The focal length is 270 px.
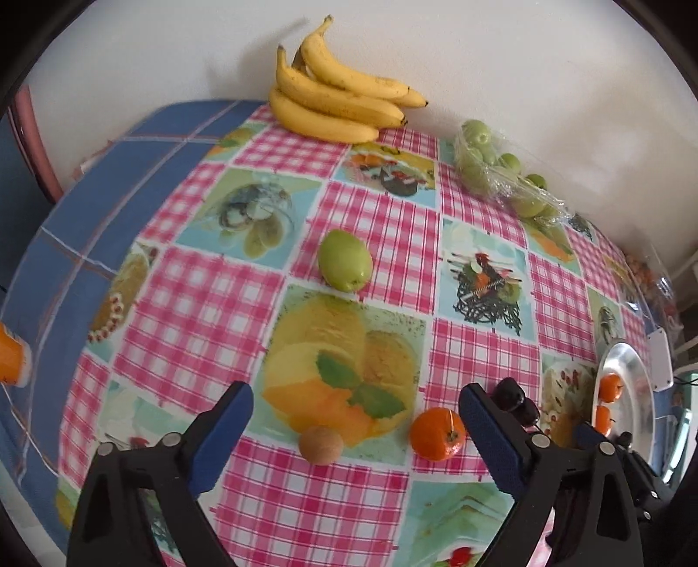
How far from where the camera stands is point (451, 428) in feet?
0.474

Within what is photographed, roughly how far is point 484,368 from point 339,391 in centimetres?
12.3

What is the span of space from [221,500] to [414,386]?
163mm

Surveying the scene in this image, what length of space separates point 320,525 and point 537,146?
563 millimetres

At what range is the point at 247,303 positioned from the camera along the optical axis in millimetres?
195

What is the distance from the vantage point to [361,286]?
0.218m

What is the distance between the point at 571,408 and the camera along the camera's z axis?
199mm

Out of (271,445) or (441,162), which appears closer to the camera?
(271,445)

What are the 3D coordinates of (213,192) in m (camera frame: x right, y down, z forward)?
(-0.150, -0.122, 0.239)

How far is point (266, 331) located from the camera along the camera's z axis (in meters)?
0.189

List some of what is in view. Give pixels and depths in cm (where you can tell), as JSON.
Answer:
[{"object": "small brown fruit", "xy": [321, 444], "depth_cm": 14.3}, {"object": "tangerine", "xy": [437, 433], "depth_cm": 14.7}, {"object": "green fruit", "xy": [345, 261], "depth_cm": 18.7}, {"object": "tabletop", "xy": [210, 297], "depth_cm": 19.2}, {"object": "metal plate", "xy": [633, 415]}]

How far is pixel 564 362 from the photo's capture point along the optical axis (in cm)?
22.0

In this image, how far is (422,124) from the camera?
0.349 m

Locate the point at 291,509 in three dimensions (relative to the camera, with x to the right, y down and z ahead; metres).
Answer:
(-0.041, 0.134, 0.137)

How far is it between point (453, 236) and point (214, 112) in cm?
43.6

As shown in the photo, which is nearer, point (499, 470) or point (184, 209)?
point (499, 470)

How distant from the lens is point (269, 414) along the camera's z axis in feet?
0.540

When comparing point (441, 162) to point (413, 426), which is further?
point (441, 162)
